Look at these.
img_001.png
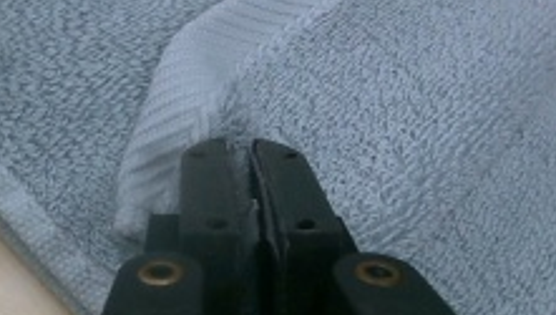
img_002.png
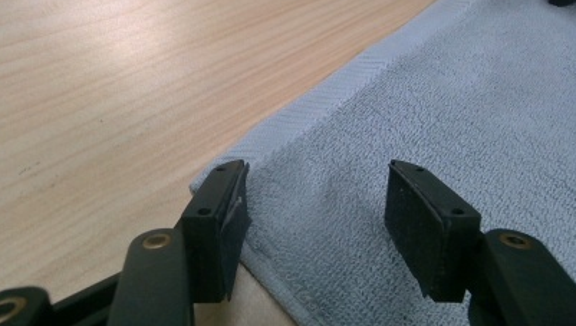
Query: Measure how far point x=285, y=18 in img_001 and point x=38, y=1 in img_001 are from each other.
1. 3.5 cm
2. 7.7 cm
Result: 2
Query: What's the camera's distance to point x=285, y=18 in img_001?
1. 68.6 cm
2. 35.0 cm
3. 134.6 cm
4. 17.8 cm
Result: 4
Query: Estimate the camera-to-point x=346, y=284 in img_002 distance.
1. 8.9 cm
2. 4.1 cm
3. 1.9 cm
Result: 1
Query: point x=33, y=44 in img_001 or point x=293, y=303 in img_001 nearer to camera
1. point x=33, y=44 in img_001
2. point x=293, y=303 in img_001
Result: 2
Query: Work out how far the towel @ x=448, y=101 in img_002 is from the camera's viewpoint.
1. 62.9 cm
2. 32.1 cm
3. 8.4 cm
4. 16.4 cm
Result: 4
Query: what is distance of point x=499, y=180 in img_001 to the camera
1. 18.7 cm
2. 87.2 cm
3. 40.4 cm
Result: 1
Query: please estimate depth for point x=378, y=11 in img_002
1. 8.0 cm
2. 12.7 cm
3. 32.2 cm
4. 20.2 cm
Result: 4
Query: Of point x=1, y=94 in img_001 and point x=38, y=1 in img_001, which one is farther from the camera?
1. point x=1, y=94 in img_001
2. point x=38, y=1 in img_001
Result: 2
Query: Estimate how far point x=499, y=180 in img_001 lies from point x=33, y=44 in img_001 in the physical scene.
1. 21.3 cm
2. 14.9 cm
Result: 2
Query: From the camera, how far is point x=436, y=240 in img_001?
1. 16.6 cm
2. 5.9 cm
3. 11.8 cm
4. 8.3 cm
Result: 1
